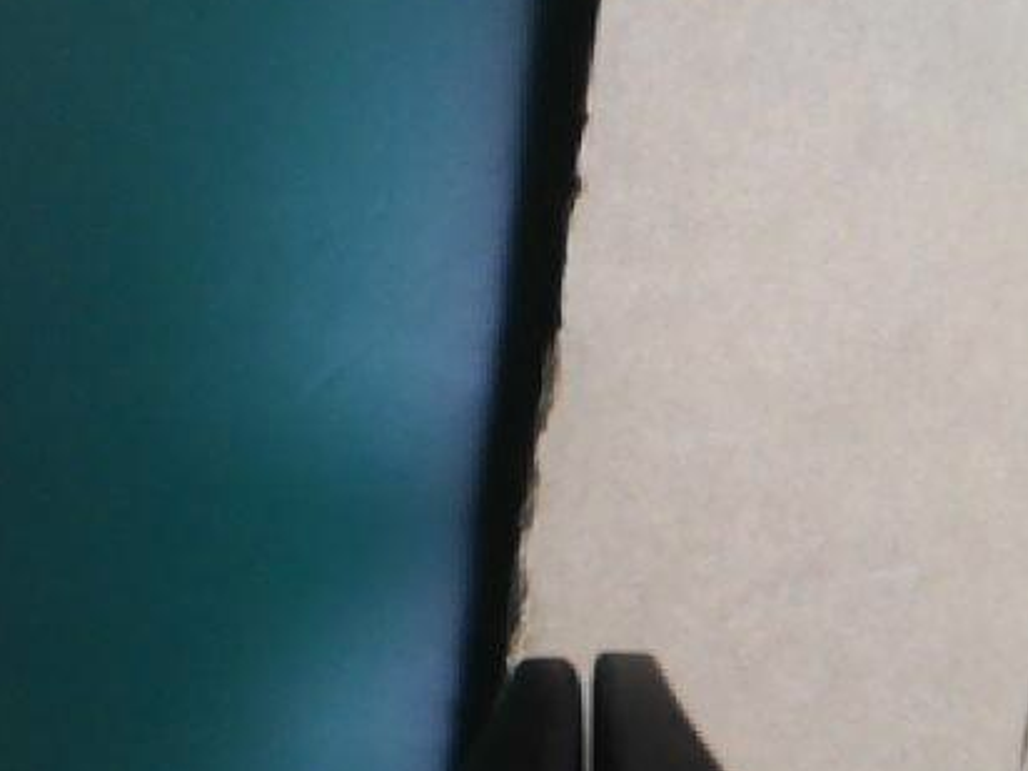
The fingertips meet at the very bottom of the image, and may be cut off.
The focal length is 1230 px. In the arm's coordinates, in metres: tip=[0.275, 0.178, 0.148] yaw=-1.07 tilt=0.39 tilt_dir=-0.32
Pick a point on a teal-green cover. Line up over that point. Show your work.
Teal-green cover: pixel (118, 437)
Going straight down, the gripper lands at: (457, 588)
Gap right in the image ~ -0.046 m
Gap up in the image ~ 0.025 m
Image right, in the arm's axes = (cos(yaw), sin(yaw)) = (cos(-1.07), sin(-1.07)) = (0.480, -0.877)
Image up, in the arm's axes = (-sin(yaw), cos(yaw)) = (0.877, 0.480)
Move = gap right * image right + gap up * image up = -0.046 * (0.480, -0.877) + 0.025 * (0.877, 0.480) = (0.000, 0.052) m
Target = tip + move = (0.275, 0.178) + (0.000, 0.052) = (0.275, 0.230) m
Length of the move = sqrt(0.000**2 + 0.052**2) = 0.052 m
Already lined up (within 0.02 m)? 0.052 >= 0.02, so no
